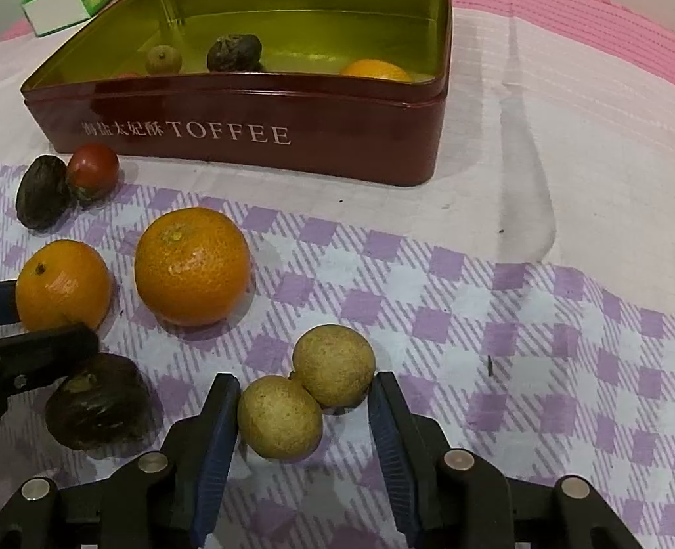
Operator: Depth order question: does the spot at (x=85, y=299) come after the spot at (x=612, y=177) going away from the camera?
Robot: No.
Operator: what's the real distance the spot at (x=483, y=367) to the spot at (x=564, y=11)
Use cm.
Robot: 36.0 cm.
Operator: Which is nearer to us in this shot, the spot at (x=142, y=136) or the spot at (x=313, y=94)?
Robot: The spot at (x=313, y=94).
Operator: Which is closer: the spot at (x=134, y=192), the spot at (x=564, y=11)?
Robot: The spot at (x=134, y=192).
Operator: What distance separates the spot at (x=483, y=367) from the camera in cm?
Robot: 13.1 cm.
